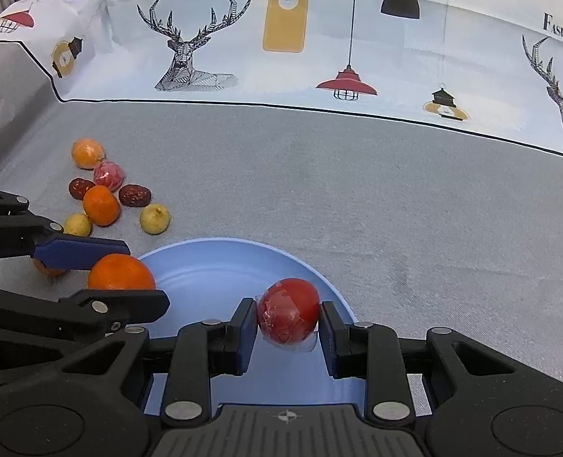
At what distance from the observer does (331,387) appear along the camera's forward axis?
20.4 cm

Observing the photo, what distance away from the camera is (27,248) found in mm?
141

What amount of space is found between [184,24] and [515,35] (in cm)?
52.5

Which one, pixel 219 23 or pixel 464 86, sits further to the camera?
pixel 219 23

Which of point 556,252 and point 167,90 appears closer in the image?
point 556,252

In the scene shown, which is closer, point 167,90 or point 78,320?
point 78,320

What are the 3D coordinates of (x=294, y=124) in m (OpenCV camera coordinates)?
(0.015, -0.121, 0.398)

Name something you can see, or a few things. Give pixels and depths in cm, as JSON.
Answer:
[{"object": "red wrapped fruit", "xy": [289, 311], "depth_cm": 13.8}, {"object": "mandarin", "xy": [120, 273], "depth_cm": 16.6}]

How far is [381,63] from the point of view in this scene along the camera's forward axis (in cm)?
45.3

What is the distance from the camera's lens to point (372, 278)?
263 mm

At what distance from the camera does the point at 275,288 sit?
0.147m

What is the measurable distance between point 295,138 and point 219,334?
12.08 inches

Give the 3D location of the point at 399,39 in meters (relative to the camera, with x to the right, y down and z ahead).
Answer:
(0.169, -0.273, 0.438)

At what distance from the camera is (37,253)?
142 millimetres

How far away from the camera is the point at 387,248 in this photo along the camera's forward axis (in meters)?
0.281

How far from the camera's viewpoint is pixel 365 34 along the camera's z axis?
0.445 m

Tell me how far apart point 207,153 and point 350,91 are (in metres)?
0.214

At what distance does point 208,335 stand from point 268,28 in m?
0.495
